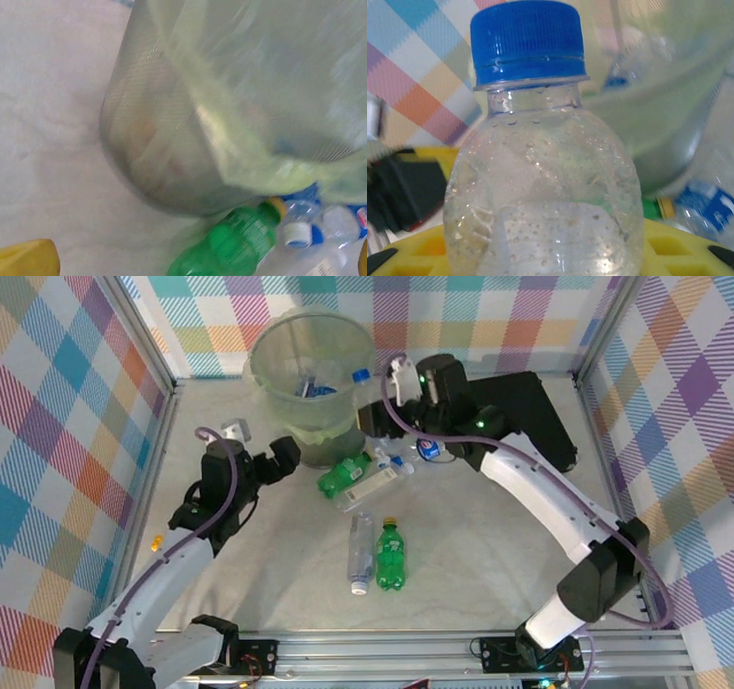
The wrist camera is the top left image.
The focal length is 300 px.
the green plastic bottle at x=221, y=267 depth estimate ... 26.9 cm.
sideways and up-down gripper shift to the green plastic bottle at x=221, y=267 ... 1.4 cm to the right / 14.7 cm down.
